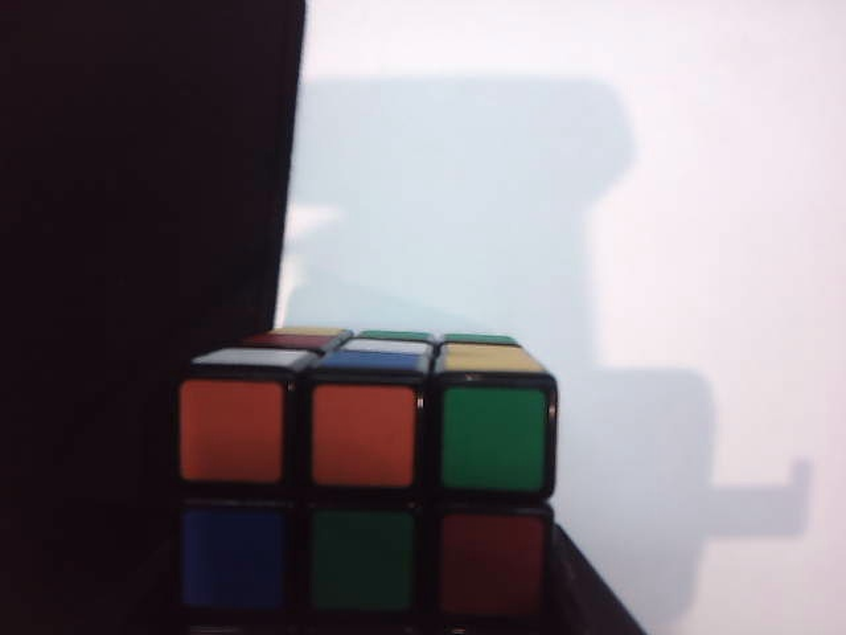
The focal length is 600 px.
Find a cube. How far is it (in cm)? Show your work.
Pixel: (495, 406)
Opposite edges: (435, 422), (555, 422)
Span in pixels = 555 - 435 = 120 px
Physical span: about 1.8 cm
Distance from the camera = focal length * physical span / span in pixels = 600 * 1.8 / 120 = 9.0 cm
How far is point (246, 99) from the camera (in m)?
0.140
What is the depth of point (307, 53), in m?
0.141
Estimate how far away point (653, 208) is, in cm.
14.5
